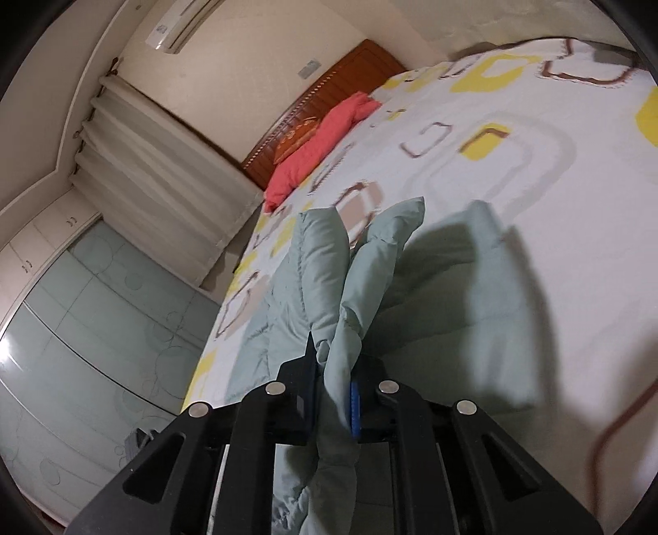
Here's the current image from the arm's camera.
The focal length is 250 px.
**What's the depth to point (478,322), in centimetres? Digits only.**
15.3

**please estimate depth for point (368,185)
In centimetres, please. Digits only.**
51.6

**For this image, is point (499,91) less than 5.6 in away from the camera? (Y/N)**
N.

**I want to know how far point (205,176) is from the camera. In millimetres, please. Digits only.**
1715

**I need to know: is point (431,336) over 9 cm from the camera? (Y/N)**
Y.

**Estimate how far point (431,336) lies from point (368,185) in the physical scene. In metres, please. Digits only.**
0.414

